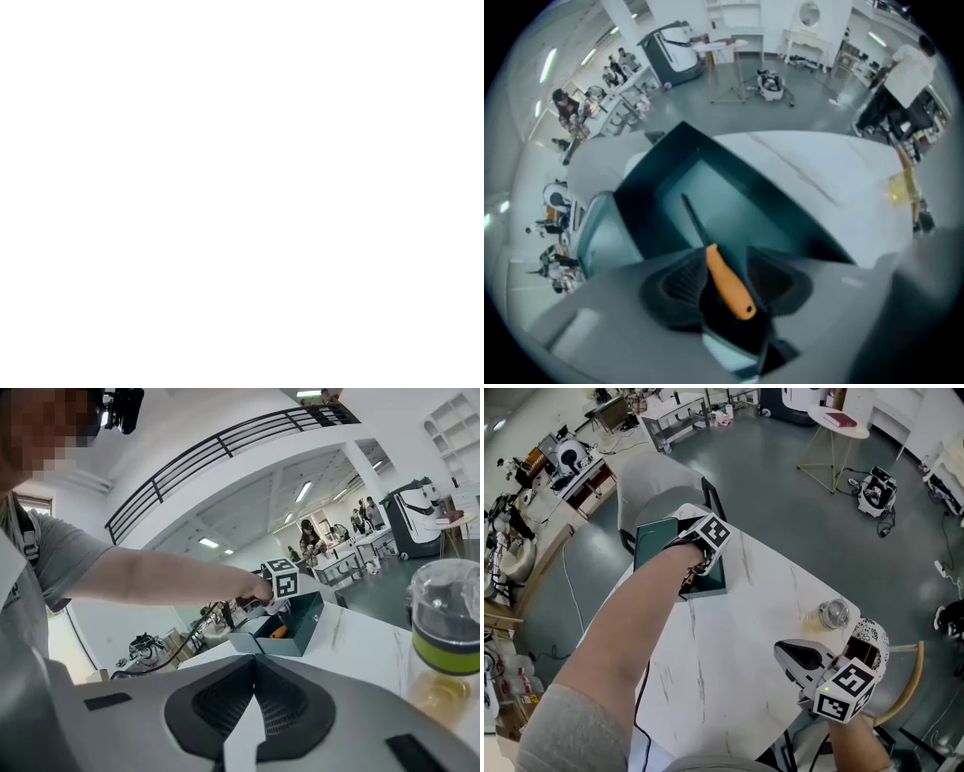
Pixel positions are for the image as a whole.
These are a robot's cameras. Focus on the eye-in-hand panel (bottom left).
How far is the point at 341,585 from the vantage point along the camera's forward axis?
2.26 meters

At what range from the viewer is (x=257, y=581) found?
12.56 inches

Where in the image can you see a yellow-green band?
(458, 659)

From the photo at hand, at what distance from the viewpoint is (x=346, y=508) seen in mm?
4484

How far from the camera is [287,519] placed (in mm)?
4849

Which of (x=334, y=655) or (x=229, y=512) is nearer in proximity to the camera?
(x=334, y=655)

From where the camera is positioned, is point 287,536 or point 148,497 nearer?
point 148,497

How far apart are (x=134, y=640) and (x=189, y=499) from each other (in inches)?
93.96

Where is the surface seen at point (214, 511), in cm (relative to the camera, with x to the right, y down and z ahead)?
(-60.7, -154.5, 303.6)

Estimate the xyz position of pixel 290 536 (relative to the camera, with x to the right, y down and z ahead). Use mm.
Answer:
(1875, -1694, 5009)

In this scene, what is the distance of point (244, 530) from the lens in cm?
489.6

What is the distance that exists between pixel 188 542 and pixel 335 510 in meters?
5.63

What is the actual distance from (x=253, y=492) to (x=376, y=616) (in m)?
3.24

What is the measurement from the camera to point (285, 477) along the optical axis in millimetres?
2813

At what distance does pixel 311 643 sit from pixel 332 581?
2292 mm

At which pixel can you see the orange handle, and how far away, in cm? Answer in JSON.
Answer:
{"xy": [278, 632], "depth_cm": 37.1}

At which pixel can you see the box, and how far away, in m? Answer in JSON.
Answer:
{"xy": [308, 625], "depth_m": 0.309}

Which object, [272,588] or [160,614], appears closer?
[272,588]

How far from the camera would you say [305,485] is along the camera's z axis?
3.00 m

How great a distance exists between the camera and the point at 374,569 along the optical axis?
166.0 centimetres
